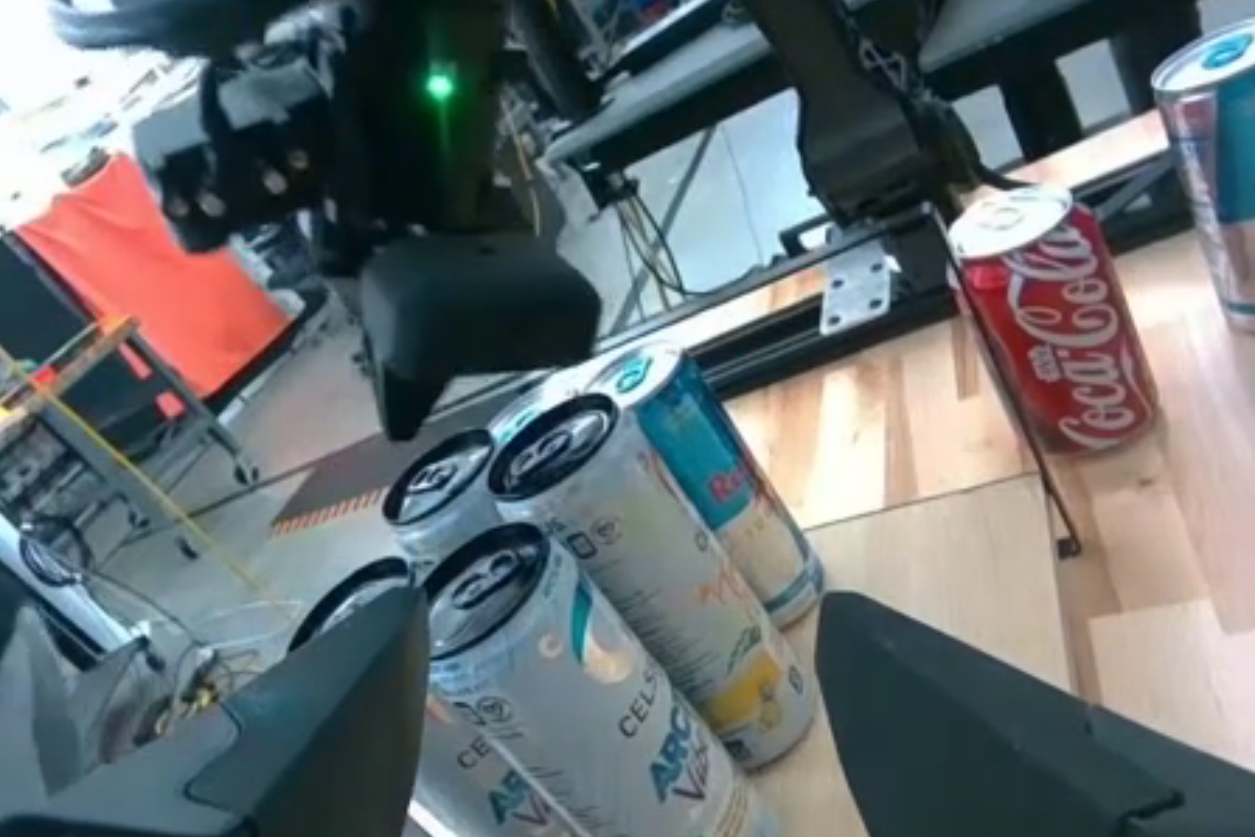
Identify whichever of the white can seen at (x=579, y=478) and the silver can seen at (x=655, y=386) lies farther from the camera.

The silver can, it's more distant.

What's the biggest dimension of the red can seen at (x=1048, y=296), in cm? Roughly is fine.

Around 13 cm, longest side.

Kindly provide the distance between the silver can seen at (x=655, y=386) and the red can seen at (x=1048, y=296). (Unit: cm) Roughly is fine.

I get 18 cm.

